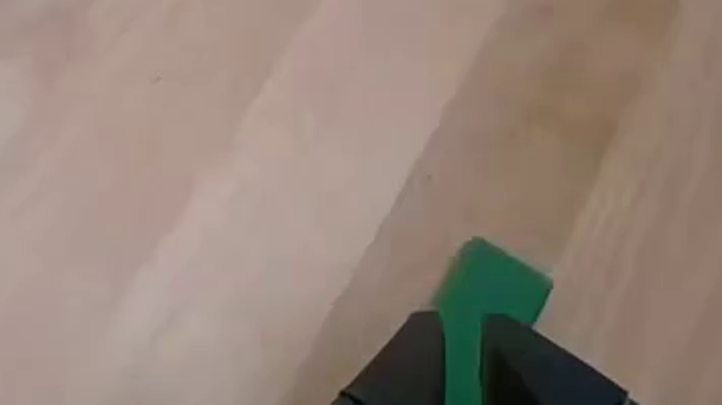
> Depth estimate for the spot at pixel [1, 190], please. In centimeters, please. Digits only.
16.8
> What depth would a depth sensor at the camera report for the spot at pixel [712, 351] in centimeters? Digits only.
17.9
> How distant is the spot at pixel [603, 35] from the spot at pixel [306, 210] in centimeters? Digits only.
10.3
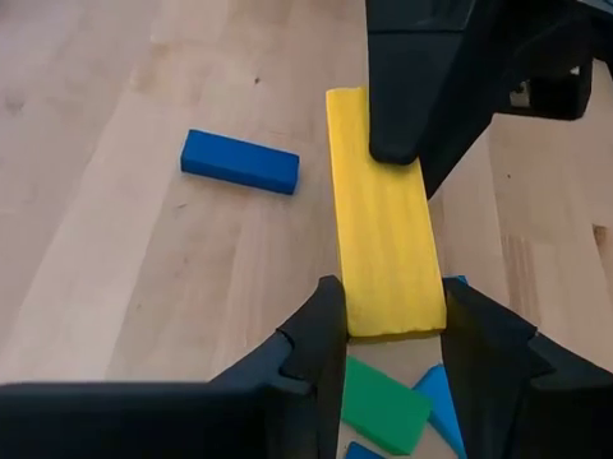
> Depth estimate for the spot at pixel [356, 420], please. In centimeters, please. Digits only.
20.6
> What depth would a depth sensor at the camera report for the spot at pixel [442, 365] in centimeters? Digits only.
22.8
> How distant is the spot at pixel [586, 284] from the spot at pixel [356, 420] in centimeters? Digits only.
21.5
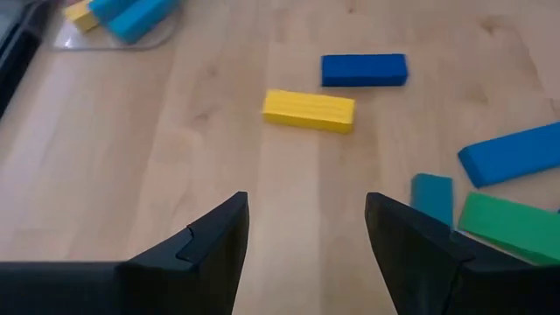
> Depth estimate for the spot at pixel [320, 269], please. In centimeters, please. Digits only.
19.0
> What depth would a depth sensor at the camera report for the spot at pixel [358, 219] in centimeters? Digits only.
20.2
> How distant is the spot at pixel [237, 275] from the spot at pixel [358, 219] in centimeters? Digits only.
13.1
